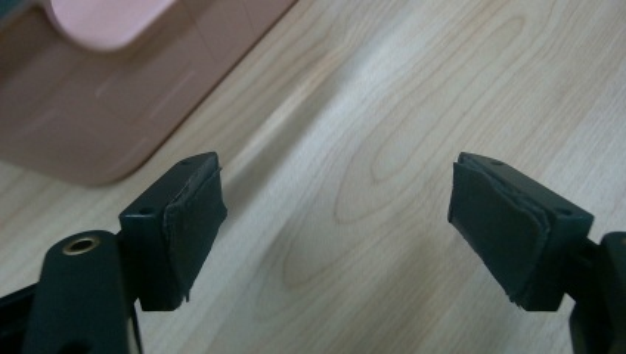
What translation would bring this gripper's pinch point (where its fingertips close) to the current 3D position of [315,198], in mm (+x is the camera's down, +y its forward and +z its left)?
(6, 14, 9)

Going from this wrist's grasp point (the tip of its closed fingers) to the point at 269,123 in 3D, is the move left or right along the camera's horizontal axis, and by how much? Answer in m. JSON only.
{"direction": "left", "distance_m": 0.029}

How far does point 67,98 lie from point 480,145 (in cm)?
14.4

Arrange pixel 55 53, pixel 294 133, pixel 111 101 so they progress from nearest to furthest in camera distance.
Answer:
pixel 55 53 → pixel 111 101 → pixel 294 133

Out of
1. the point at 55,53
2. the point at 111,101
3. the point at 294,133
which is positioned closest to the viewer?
the point at 55,53

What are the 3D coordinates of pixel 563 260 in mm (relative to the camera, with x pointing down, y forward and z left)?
(17, 67, -53)

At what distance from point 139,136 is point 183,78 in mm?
29

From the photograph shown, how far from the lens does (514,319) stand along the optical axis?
103 millimetres

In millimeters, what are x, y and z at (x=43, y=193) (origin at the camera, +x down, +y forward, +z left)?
(7, 141, 120)

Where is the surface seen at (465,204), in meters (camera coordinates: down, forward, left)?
(0.008, 0.093, -0.045)

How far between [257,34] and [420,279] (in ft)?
0.425

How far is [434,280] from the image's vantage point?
110 mm

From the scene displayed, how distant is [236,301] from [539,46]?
0.164m

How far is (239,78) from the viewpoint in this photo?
0.151m

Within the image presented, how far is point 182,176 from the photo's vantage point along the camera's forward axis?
84 mm

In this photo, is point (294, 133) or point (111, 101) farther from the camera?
point (294, 133)

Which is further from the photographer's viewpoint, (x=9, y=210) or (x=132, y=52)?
(x=9, y=210)

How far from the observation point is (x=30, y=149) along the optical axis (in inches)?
4.05

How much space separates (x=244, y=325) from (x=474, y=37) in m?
0.154

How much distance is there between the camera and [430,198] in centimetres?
12.0

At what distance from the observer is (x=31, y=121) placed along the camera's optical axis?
9.5 centimetres

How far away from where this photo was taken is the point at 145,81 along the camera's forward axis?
4.53 inches

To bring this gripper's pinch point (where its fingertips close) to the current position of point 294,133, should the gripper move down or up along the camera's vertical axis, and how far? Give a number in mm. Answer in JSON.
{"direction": "up", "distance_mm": 21}

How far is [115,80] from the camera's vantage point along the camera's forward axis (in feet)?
0.344

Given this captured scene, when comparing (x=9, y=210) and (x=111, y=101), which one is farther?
(x=9, y=210)

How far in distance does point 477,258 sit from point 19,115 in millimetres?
150

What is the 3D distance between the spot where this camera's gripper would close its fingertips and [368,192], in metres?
0.017
